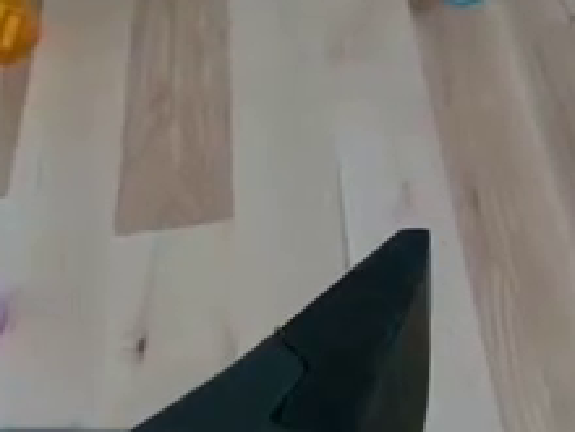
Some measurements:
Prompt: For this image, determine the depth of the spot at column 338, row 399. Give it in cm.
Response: 6.6 cm

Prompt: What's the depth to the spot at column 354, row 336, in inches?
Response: 3.0 in

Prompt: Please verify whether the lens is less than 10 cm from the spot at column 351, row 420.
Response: yes

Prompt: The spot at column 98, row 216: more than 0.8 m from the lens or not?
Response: no

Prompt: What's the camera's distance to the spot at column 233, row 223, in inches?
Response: 13.7 in

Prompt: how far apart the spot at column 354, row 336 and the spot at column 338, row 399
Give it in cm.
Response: 1.1 cm

